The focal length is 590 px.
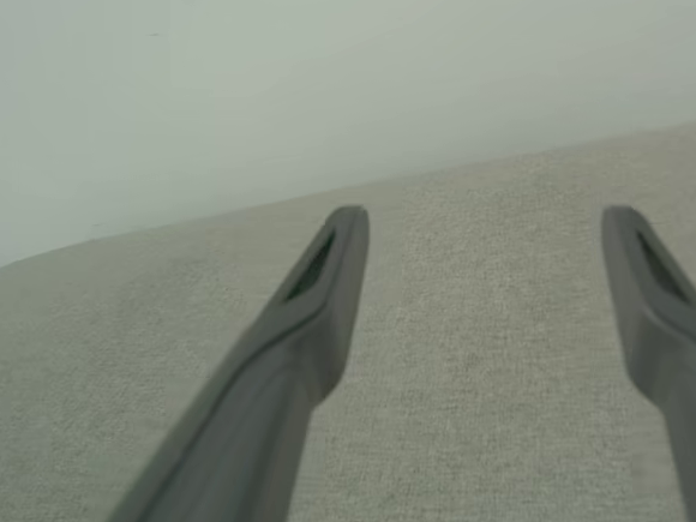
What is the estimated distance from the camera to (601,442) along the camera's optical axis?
0.23 meters

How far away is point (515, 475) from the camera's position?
24.1cm

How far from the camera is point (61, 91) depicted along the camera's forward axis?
31.77 inches

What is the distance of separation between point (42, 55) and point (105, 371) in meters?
0.52

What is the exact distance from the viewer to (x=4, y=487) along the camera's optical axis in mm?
384

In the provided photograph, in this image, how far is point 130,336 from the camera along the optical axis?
0.46 metres

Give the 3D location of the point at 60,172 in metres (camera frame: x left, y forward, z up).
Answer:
(0.393, 0.899, 0.128)

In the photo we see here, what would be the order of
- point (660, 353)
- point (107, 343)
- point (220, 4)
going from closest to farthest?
point (660, 353), point (107, 343), point (220, 4)

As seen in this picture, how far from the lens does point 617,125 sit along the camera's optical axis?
58.4 cm

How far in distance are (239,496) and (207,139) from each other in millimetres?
751

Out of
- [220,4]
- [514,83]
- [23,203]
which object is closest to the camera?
[514,83]

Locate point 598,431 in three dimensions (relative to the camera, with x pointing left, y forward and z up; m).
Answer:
(-0.103, 0.237, -0.072)

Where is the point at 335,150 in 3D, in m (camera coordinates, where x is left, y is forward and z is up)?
(0.015, 0.726, 0.136)

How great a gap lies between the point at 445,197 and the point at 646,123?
0.29 m

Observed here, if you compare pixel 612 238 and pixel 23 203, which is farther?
pixel 23 203

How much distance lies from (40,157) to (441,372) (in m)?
0.78

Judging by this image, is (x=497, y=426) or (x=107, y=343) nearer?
(x=497, y=426)

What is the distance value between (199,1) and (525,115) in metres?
0.38

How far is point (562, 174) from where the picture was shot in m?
0.40

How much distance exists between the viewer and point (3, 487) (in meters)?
0.38

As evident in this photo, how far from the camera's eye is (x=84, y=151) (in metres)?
0.86

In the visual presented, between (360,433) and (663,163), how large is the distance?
0.858ft

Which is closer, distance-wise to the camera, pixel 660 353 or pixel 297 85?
pixel 660 353
